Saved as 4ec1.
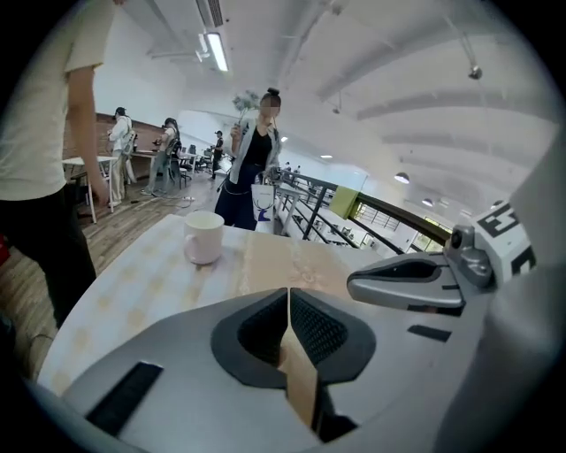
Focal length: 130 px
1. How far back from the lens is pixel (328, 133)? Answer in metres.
3.54 meters
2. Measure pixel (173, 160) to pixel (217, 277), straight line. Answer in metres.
2.88 meters
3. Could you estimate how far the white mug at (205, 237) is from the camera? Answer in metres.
0.22 meters
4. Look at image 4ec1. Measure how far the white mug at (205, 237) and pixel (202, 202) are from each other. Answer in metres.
2.56 meters
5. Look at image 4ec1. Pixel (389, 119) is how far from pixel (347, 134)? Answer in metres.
1.37 meters
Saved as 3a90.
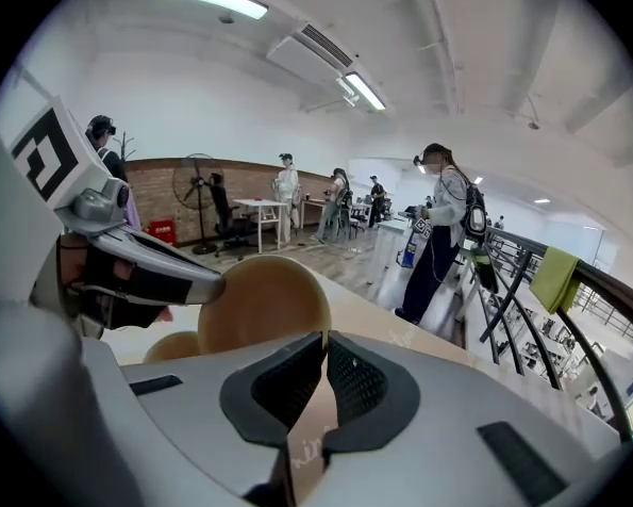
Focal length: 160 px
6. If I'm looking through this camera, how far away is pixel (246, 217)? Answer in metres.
2.03 meters
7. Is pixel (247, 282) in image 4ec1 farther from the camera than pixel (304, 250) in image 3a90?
no
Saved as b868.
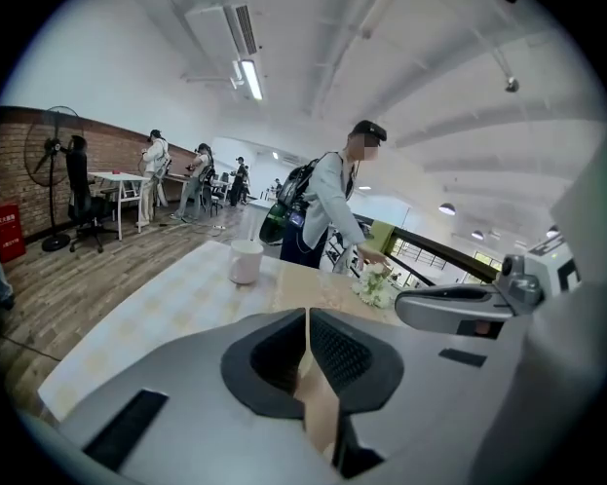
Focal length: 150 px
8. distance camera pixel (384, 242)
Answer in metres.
1.09 meters
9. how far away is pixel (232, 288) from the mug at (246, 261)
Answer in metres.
0.07 meters
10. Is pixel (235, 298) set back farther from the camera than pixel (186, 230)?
no
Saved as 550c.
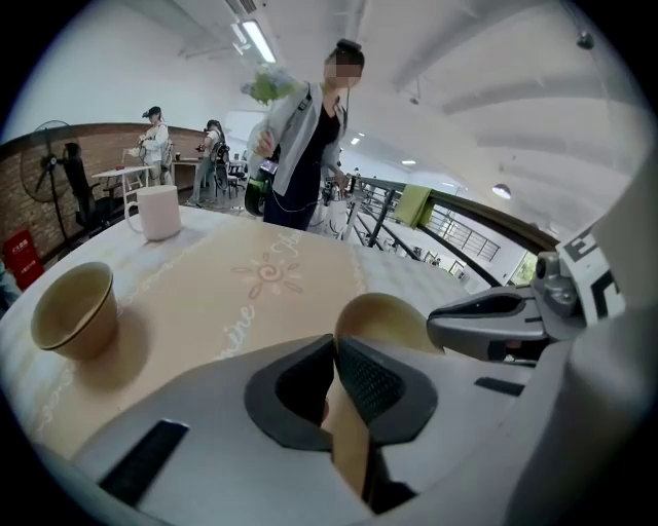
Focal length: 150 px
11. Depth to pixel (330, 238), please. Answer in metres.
0.41 meters
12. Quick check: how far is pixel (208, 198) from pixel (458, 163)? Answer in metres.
5.98 meters
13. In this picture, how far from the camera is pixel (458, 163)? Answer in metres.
3.11 meters
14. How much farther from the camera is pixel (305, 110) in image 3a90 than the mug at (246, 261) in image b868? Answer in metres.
2.35 meters
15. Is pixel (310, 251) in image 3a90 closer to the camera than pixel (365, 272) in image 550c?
no
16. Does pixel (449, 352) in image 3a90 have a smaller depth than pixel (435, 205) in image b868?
yes
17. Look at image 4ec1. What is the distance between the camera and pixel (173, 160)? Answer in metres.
1.91 meters
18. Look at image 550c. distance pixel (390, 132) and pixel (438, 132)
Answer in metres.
1.29 meters
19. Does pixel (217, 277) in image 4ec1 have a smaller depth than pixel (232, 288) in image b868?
yes
